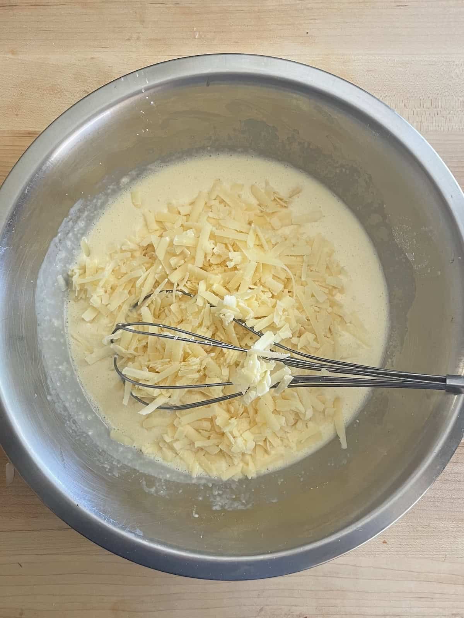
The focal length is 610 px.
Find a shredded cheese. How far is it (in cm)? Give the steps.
Location: (221, 292)
Edge pixels: (194, 200), (253, 474)
Apparent size = sqrt((253 - 194)^2 + (474 - 200)^2) = 280 px
Physical size ≈ 16.0 cm
Distance from the camera = focal length * physical size / apparent size = 610 * 16.0 / 280 = 34.9 cm
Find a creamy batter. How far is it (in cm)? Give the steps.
Location: (184, 193)
Edge pixels: (67, 320), (367, 235)
Apparent size = sqrt((367 - 67)^2 + (320 - 235)^2) = 312 px
Physical size ≈ 18.8 cm
Distance from the camera = focal length * physical size / apparent size = 610 * 18.8 / 312 = 36.8 cm
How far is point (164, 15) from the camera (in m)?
0.358
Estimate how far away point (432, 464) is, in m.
0.298
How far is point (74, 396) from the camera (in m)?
0.354
